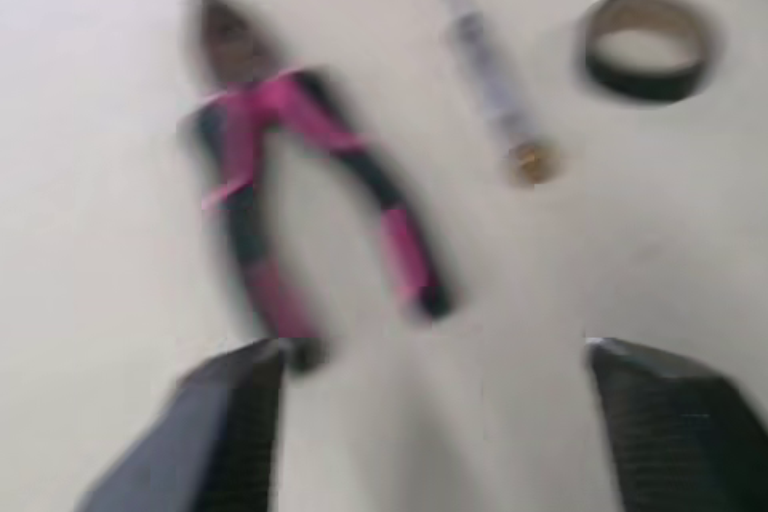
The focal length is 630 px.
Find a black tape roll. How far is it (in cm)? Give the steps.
Pixel: (645, 12)
Edges: (585, 33), (711, 58)
Size in pixels = √((711 - 585)² + (58 - 33)²) = 128 px
Physical size ≈ 4.1 cm
Distance = focal length · physical size / size in pixels = 630 · 4.1 / 128 = 20.2 cm
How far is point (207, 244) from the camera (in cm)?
18.4
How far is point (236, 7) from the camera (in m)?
0.237
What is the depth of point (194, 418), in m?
0.072
